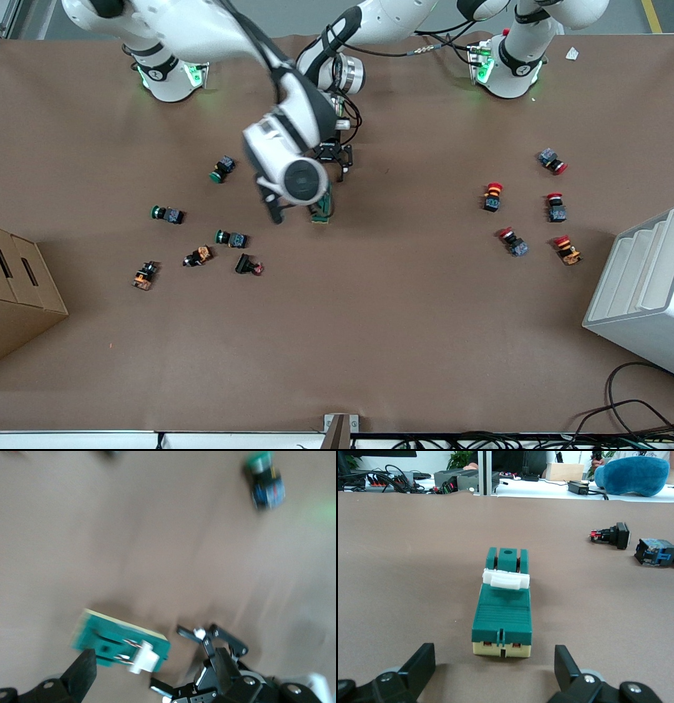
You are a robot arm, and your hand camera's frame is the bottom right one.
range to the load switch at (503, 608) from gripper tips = 40 mm.
